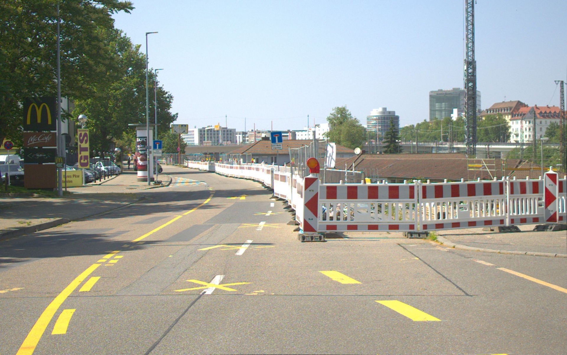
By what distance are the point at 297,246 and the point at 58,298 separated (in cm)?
697

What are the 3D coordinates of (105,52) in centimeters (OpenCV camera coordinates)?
(-828, -568, 4759)

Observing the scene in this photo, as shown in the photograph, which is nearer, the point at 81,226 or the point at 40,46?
the point at 81,226

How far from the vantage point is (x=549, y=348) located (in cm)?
799

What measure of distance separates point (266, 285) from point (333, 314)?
8.61ft

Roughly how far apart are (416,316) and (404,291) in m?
2.01

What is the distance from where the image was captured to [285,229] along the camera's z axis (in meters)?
22.4

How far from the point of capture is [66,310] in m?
10.3

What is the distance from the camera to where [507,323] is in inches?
361

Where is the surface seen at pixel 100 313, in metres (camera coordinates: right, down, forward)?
(-1.79, 1.36, 9.97)

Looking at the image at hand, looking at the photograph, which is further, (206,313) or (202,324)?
(206,313)

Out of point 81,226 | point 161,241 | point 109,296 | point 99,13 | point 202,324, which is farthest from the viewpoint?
point 99,13

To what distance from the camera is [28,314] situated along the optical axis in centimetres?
1008

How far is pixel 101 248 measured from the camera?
713 inches

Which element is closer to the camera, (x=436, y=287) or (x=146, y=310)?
(x=146, y=310)

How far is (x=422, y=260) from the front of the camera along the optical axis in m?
15.3

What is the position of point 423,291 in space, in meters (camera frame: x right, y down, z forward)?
(1.64, 1.34, 11.69)

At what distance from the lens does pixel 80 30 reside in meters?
46.6

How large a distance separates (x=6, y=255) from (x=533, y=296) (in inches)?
387

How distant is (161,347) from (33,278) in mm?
5789

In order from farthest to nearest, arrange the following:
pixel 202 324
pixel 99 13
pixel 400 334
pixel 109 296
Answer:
pixel 99 13, pixel 109 296, pixel 202 324, pixel 400 334

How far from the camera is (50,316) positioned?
9.78 metres

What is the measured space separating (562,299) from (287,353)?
13.5 feet
